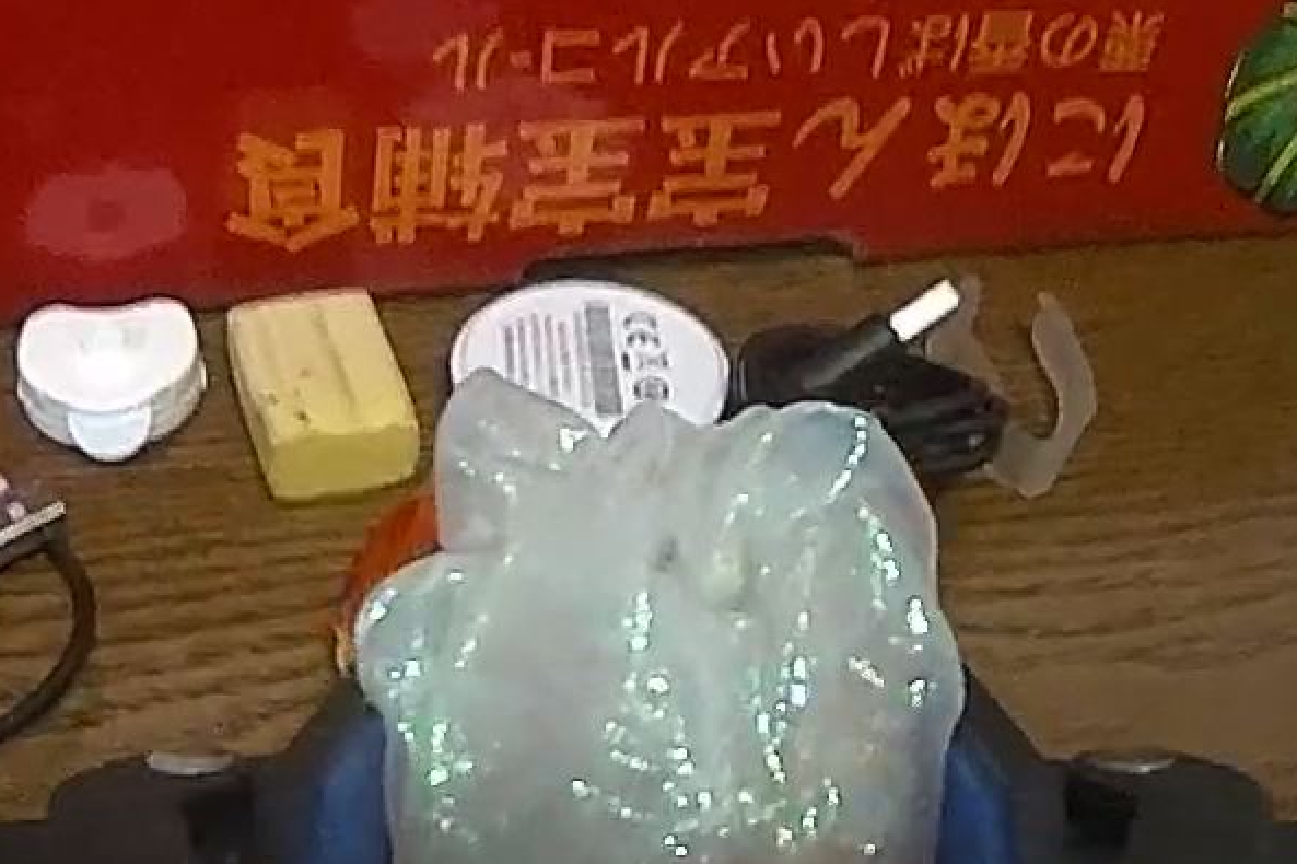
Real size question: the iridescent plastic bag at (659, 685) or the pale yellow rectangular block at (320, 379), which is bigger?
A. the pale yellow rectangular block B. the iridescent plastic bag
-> B
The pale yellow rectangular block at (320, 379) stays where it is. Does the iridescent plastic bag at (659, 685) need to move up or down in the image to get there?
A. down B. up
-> B
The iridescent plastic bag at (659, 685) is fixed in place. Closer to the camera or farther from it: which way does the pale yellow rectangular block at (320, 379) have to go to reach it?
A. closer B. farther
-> A
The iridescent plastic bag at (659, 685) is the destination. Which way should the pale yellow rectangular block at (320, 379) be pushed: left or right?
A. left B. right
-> B
